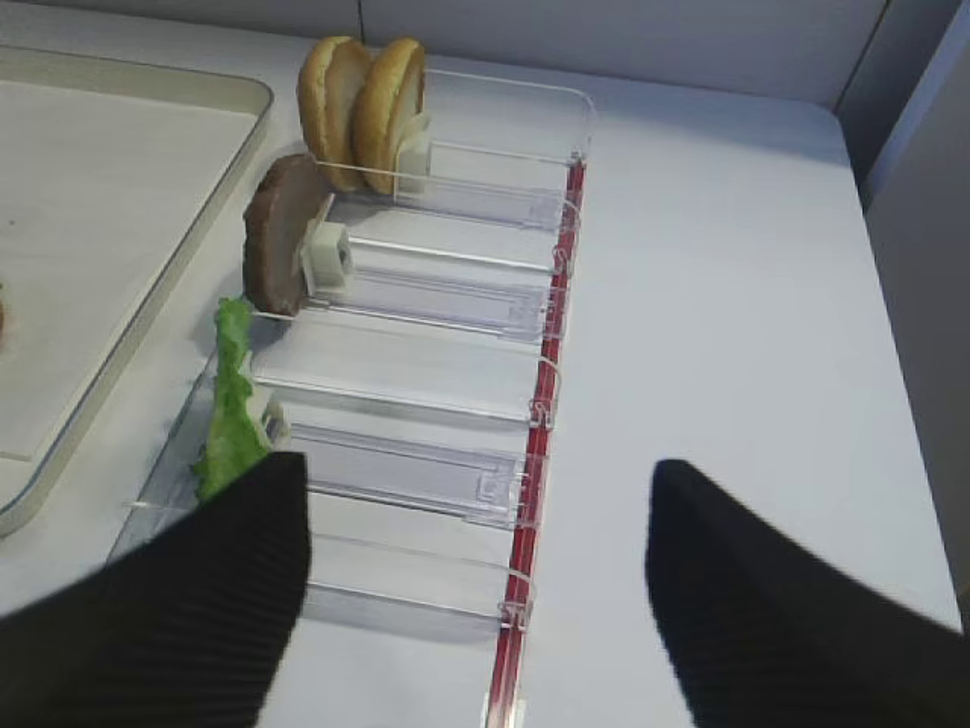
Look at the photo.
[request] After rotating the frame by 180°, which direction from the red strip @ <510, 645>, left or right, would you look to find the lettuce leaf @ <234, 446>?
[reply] right
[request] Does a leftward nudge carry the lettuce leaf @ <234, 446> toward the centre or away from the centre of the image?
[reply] away from the centre
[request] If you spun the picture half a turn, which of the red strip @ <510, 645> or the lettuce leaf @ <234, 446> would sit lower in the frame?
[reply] the lettuce leaf
